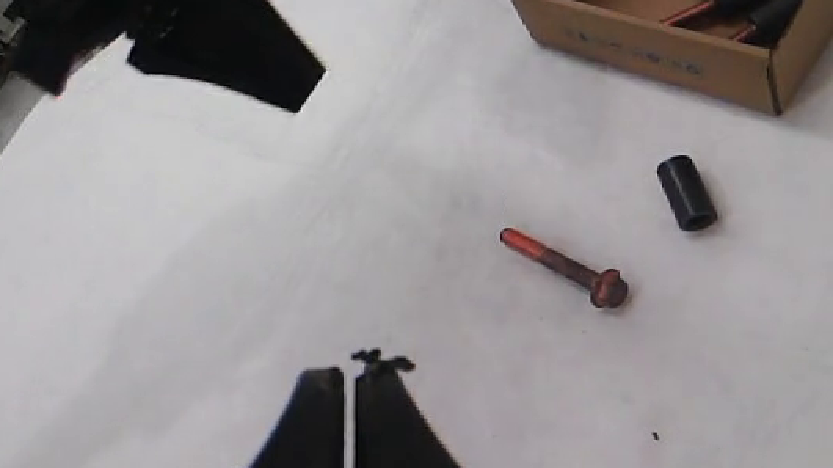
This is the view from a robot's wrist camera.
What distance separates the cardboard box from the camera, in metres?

0.404

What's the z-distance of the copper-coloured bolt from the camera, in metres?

0.395

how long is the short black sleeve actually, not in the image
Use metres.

0.039

